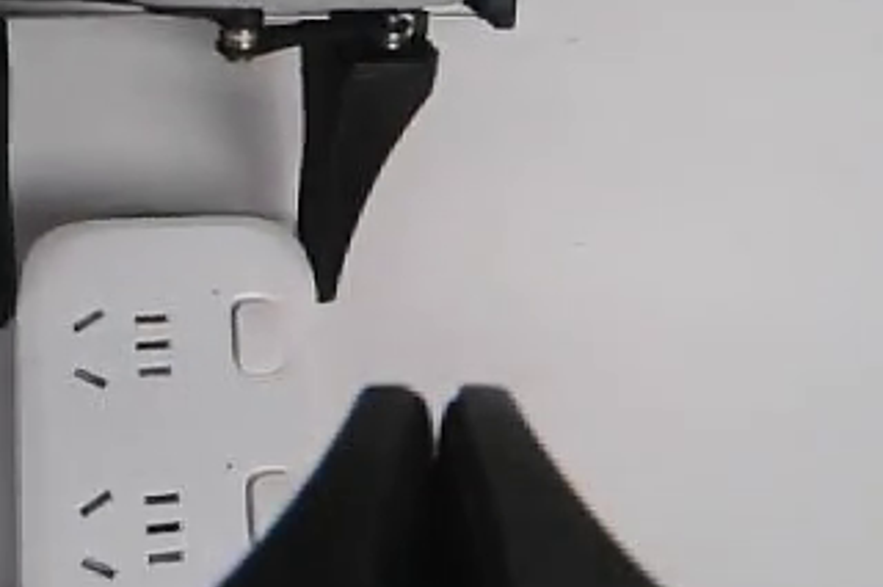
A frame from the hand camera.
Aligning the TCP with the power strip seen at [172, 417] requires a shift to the left.
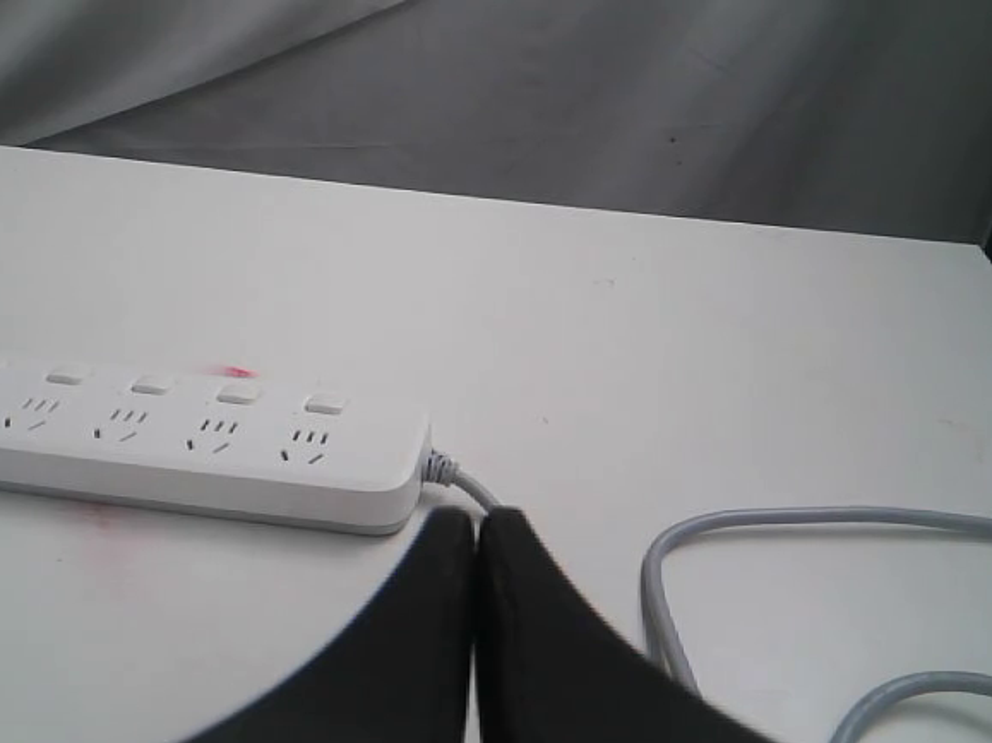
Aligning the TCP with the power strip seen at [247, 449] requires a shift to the left.
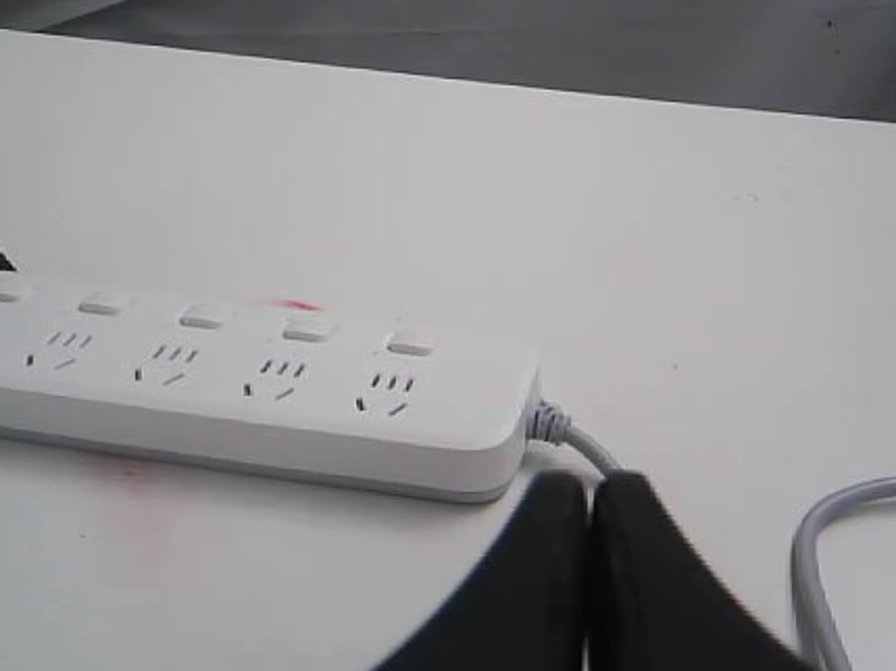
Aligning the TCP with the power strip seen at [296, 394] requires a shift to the left.
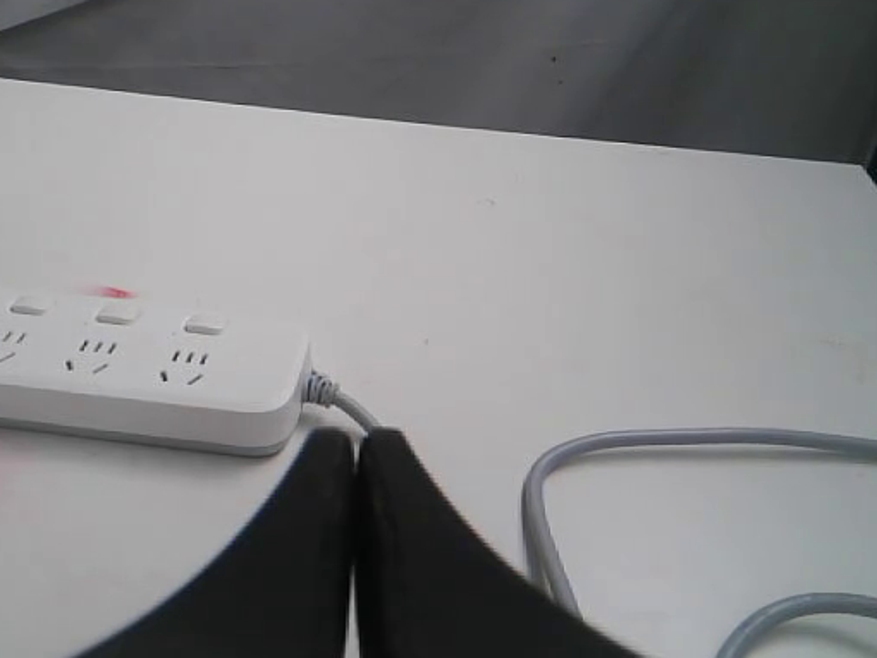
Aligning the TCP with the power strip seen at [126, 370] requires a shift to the left.
